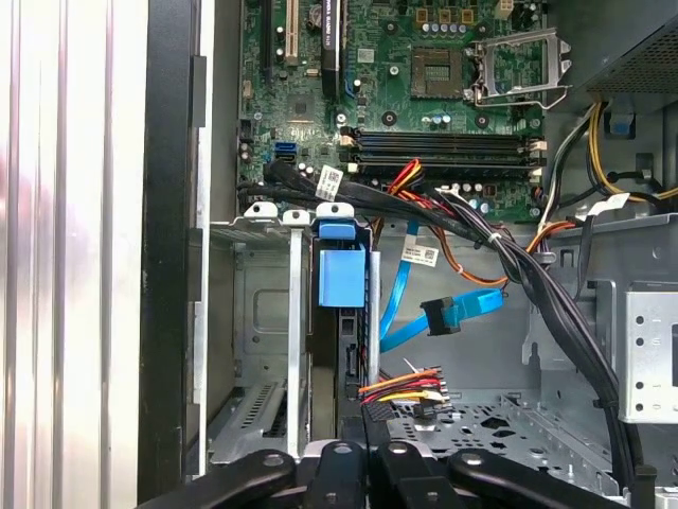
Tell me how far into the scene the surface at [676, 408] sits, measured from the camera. Maybe 19 cm.
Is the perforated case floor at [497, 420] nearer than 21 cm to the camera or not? No.
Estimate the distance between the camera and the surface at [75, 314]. Looks like 35 cm.
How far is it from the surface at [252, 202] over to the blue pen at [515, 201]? I can't tell, because I don't see any blue pen.
